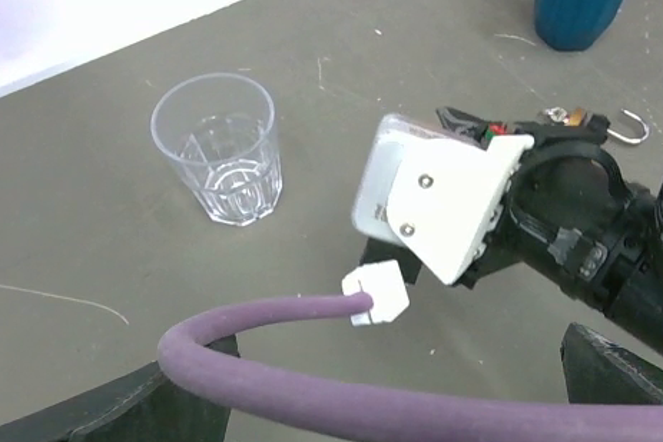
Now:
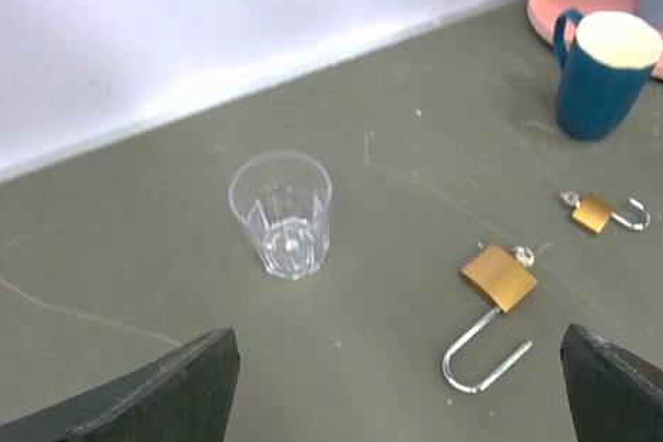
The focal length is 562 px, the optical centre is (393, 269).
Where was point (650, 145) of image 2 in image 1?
[643, 51]
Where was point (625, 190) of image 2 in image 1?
[618, 103]
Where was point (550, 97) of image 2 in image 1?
[527, 7]
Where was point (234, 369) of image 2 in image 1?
on the gripper
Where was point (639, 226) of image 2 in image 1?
[637, 140]
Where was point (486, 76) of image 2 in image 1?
out of view
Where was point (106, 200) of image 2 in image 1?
[21, 153]
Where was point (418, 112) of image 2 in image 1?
[378, 31]
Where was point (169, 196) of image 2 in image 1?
[94, 143]
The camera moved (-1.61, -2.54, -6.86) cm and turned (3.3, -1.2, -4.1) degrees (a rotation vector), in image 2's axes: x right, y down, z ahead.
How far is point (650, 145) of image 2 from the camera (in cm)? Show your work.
Match in image 1: (643, 51)
Lens distortion: small
With the camera's turn undone = (643, 51) rotated by (-3.3, 1.2, 4.1) degrees = (666, 104)
Shift in y = 104 - 145 = -41 px
Pixels from centre = 104 - 269 = -165 px
Depth = (focal length × move down - pixels from centre × move ahead) / shift = (562 × (-2.54) - (-165) × (-6.86)) / (-41) = (-1427.48 - 1131.9) / (-41) = -2559.38 / (-41) = 62.4 cm
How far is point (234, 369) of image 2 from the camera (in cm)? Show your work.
Match in image 1: it moves with the camera, so can't triangulate
Depth ≈ 14.8 cm
